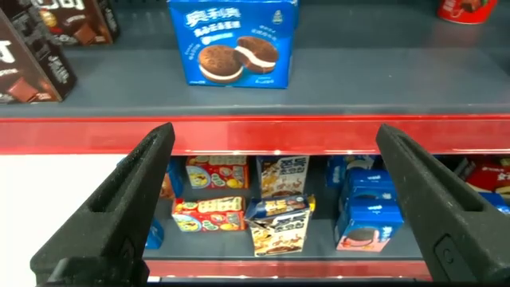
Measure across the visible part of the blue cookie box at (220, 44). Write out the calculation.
Actual size ≈ 10.9 cm
Edges: (178, 44), (292, 44)
Size in the image = 292 − 178 = 114 px
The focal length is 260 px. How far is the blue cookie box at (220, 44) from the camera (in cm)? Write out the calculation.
Depth = focal length × actual size ÷ size in the image = 260 × 10.9 ÷ 114 = 24.9 cm
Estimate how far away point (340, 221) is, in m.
0.530
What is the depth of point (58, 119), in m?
0.254
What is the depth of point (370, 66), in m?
0.301
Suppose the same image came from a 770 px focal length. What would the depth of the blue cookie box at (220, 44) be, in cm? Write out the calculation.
Depth = focal length × actual size ÷ size in the image = 770 × 10.9 ÷ 114 = 73.6 cm
